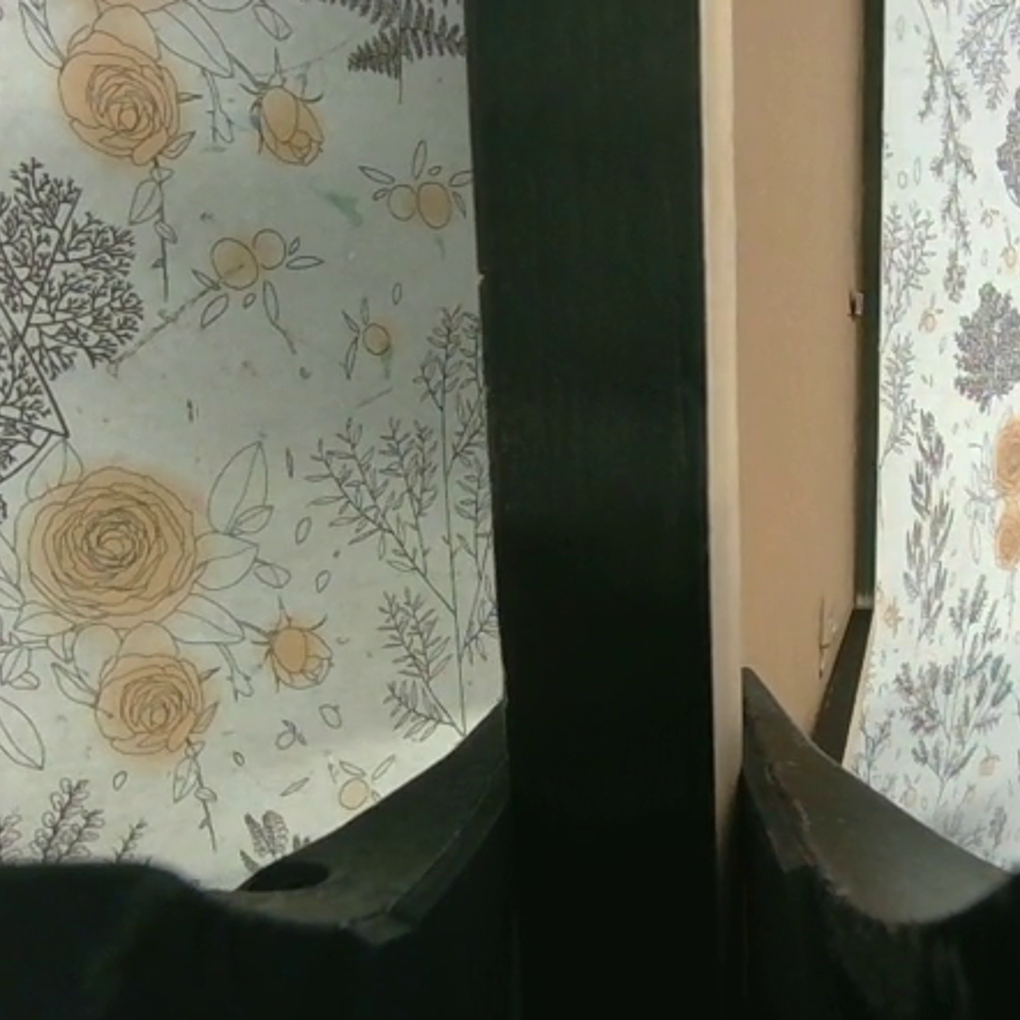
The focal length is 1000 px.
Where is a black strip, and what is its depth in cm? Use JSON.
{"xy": [580, 68], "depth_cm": 8.1}
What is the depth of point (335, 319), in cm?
27.1
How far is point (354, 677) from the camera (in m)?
0.29
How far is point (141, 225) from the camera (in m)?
0.24
